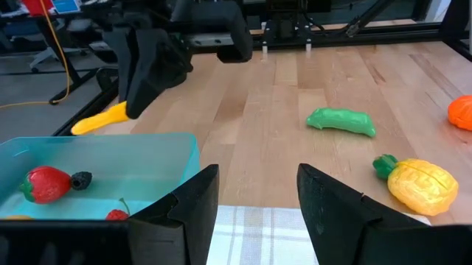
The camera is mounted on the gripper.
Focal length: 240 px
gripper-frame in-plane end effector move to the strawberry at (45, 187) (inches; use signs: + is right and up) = [-9.4, -3.9]
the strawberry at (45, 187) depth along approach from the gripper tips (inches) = 5.7
